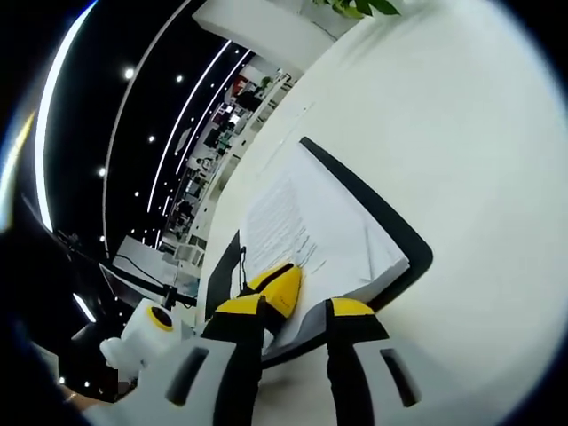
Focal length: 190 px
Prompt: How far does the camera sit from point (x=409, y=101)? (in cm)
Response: Approx. 14.3 cm

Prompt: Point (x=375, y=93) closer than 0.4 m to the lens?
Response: Yes

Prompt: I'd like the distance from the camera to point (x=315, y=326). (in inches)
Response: Approx. 5.0 in

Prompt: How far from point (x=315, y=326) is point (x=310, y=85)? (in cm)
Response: Approx. 68.3 cm

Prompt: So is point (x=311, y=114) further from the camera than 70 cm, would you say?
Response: No

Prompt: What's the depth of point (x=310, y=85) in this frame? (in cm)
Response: Approx. 53.5 cm

